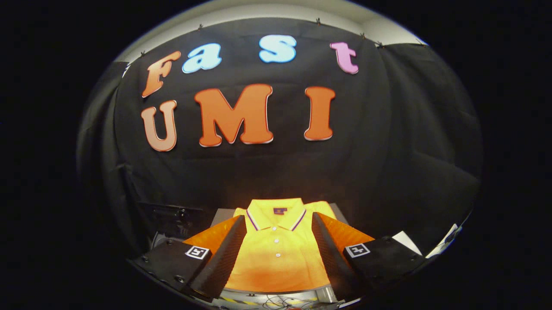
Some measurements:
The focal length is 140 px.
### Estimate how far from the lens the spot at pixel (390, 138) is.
76 cm

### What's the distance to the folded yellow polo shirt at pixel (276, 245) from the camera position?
24 cm

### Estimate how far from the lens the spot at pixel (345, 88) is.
65 cm

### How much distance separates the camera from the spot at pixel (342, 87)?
65 cm

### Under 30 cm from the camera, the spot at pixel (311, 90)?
No

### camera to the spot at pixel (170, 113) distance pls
56 cm

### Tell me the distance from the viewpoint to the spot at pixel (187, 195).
73 cm

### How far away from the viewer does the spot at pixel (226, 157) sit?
70 cm

